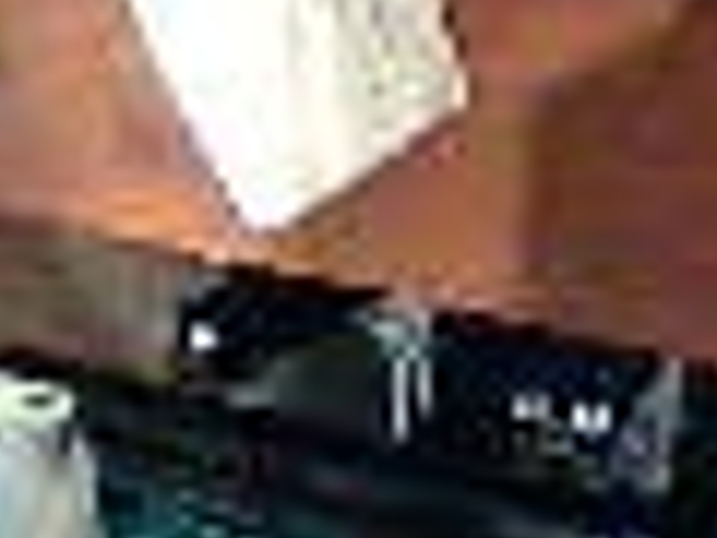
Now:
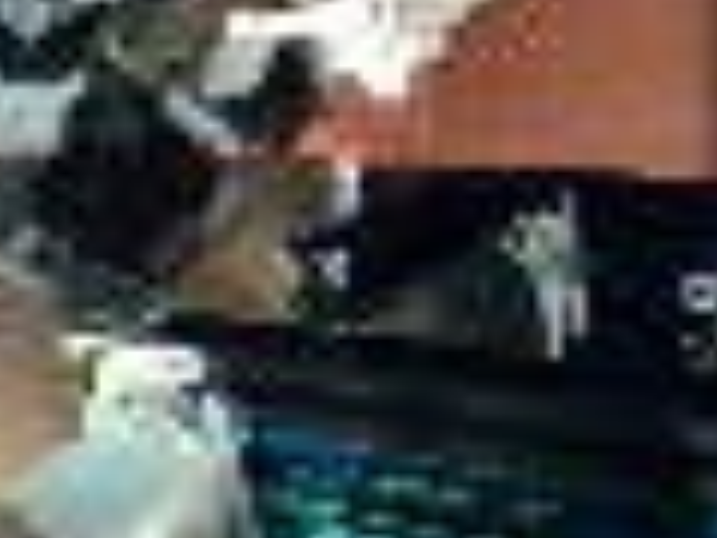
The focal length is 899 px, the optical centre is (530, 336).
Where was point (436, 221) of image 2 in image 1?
[298, 311]
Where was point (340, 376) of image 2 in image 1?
[196, 436]
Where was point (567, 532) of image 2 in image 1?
out of view
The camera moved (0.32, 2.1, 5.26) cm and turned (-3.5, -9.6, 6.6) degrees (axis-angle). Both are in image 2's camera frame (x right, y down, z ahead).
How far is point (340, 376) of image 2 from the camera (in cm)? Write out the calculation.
Same point in image 1: (196, 436)
Lens distortion: too large to triangulate
Estimated depth ≈ 46.7 cm
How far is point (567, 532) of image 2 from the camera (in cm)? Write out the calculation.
Same point in image 1: out of view, so can't triangulate
Estimated depth ≈ 44.1 cm
